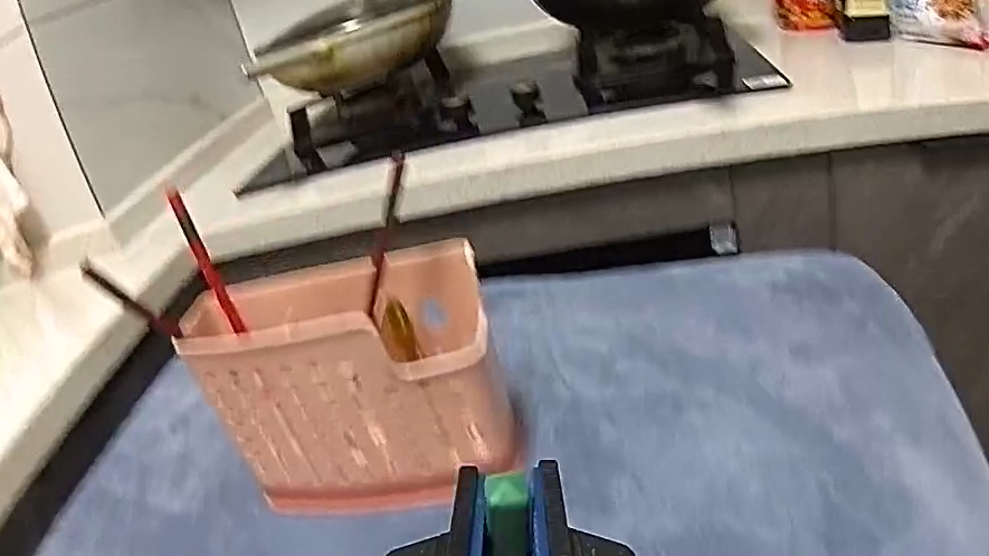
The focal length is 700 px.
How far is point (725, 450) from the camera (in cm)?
41.7
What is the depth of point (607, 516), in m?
0.40
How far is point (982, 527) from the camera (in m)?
0.31
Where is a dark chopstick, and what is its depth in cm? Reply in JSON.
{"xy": [168, 326], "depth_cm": 38.7}
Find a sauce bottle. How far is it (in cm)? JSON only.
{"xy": [863, 13], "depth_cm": 87.3}
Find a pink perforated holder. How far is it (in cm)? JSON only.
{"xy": [335, 427], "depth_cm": 40.9}
